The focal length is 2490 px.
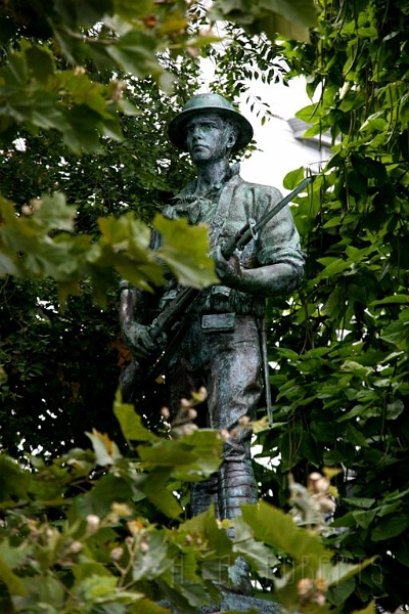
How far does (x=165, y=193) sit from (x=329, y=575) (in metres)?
11.2

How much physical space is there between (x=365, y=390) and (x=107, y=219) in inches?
332

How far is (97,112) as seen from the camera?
6.90 meters

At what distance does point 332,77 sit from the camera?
16.1 meters

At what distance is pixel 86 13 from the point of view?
6.59 metres

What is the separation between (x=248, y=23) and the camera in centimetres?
685

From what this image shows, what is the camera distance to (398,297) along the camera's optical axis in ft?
47.8

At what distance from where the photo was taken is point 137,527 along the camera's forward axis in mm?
6445

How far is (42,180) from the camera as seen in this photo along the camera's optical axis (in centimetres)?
1675

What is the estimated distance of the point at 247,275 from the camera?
34.6 feet

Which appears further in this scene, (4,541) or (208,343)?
(208,343)

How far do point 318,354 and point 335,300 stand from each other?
0.40 meters

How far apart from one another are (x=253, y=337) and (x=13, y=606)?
4.91m

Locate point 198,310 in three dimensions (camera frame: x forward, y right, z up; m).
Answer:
(10.98, -0.02, -0.02)

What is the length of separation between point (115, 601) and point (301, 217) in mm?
10554

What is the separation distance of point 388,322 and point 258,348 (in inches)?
200

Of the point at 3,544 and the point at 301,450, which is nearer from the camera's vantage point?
the point at 3,544

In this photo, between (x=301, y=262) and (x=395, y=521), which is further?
(x=395, y=521)

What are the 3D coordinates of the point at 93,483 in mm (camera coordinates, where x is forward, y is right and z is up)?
(6842, -305, -486)

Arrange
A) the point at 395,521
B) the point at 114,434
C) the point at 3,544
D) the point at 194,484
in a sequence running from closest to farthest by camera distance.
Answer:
the point at 3,544 → the point at 194,484 → the point at 395,521 → the point at 114,434

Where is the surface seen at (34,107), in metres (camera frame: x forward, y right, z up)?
(6.67, -0.46, 0.53)

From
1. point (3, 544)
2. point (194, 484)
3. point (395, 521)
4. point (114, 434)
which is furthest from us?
point (114, 434)

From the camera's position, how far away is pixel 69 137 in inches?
269
